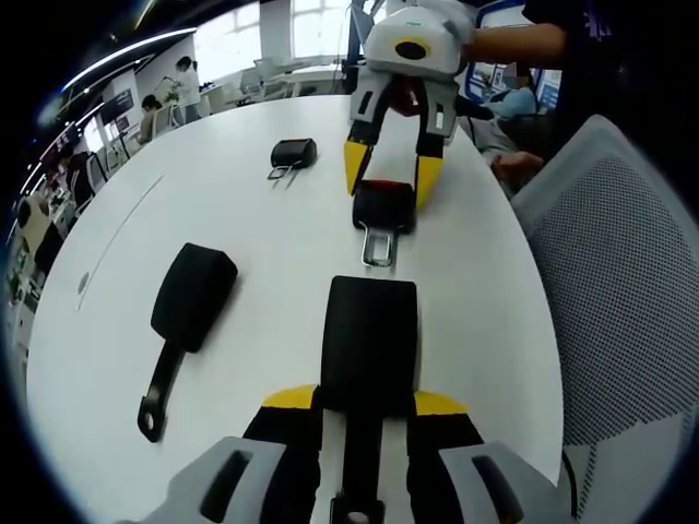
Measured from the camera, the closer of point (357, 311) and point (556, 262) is point (357, 311).
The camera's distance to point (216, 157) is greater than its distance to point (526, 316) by 0.141 metres.
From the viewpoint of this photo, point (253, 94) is 2.581 metres away.
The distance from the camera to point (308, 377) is 0.132 metres.
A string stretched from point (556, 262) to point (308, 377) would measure 0.263 metres.
